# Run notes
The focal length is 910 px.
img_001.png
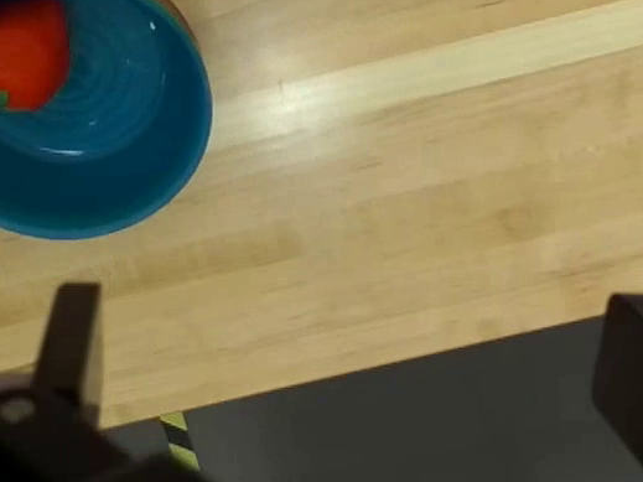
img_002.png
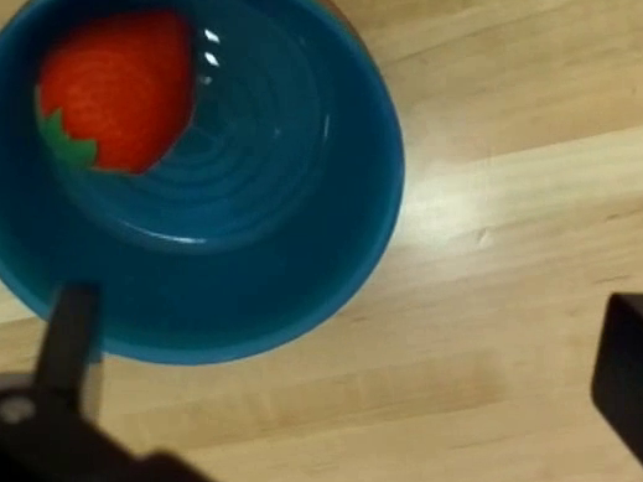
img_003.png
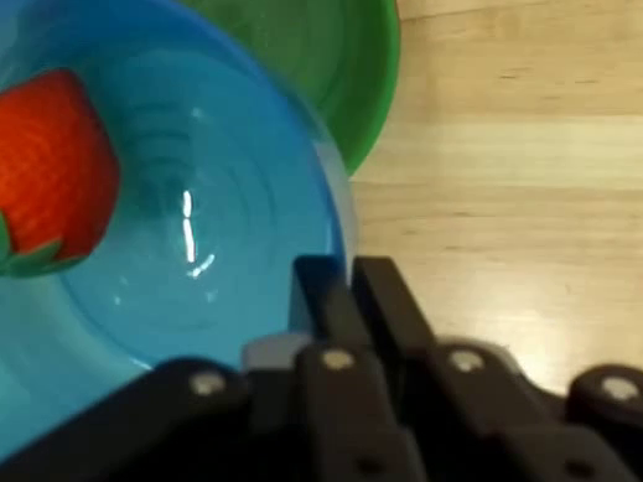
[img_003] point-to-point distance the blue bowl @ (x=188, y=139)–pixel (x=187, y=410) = 0.12 metres
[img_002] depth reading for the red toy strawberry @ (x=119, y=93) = 0.24 metres
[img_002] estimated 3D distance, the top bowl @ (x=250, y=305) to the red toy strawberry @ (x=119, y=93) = 0.08 metres
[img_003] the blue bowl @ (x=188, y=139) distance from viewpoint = 0.22 metres
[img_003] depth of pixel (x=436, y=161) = 0.34 metres
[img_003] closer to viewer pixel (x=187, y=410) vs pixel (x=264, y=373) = Pixel (x=187, y=410)
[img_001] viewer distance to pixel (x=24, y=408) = 0.11 metres
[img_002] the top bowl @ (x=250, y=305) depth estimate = 0.29 metres
